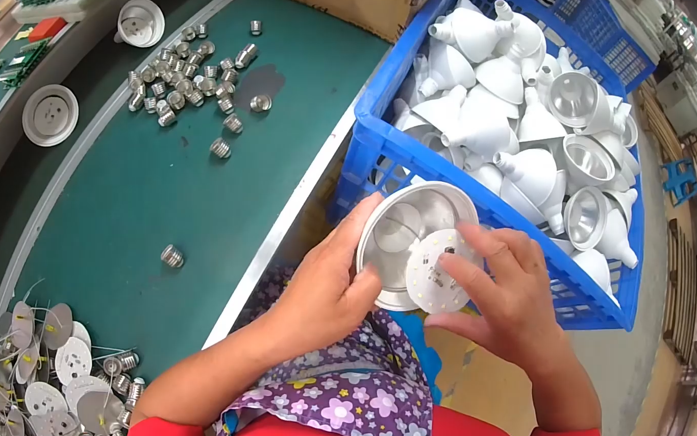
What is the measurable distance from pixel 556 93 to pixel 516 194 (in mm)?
246

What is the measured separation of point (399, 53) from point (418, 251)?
0.319 metres

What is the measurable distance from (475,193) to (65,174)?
63.8cm

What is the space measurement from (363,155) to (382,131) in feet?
0.423

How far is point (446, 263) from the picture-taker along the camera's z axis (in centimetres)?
24.4

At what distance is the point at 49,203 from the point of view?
347 millimetres

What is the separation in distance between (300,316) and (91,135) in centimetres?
49.4

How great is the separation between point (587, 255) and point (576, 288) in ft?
0.400

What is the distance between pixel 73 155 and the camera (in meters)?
0.375

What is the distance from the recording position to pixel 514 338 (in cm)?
20.7

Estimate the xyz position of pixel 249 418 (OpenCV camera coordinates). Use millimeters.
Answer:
(-87, 185, 237)

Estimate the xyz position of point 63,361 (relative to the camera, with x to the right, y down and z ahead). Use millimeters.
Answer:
(-385, 192, 259)

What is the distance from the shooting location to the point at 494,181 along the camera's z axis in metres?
0.577

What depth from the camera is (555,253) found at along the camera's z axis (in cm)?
38.5

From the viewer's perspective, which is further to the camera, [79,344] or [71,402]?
[79,344]

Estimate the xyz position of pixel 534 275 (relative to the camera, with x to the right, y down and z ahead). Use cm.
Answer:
(14.7, 4.1, 21.1)

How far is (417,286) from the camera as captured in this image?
0.259 m

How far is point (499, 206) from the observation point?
378 mm

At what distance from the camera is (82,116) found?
40.0cm
